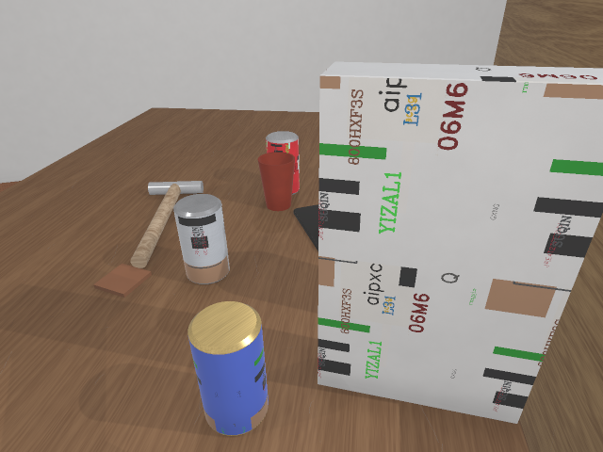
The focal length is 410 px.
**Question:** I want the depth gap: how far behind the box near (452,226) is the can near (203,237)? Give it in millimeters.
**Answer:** about 246mm

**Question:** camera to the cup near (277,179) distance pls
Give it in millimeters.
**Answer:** about 768mm

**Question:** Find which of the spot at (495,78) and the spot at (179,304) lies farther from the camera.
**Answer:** the spot at (179,304)

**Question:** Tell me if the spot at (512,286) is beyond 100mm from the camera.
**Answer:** yes

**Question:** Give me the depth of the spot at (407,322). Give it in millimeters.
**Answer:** about 384mm

